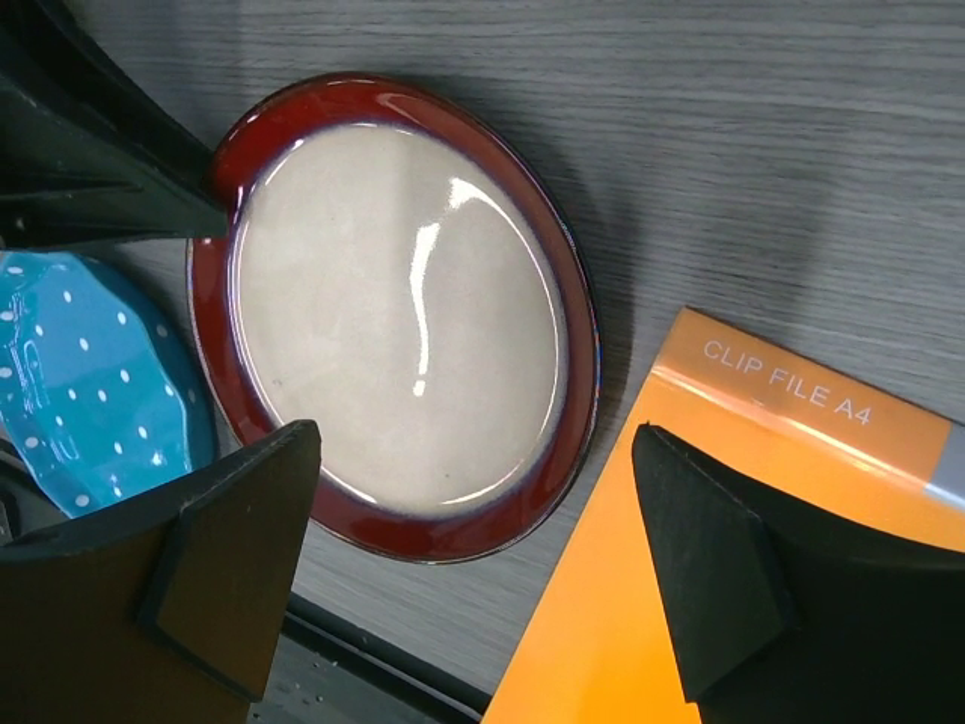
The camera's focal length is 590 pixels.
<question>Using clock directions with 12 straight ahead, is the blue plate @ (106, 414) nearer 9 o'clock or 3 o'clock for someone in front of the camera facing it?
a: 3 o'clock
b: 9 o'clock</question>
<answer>a: 3 o'clock</answer>
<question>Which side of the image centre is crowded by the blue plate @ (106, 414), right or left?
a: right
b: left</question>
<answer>b: left</answer>
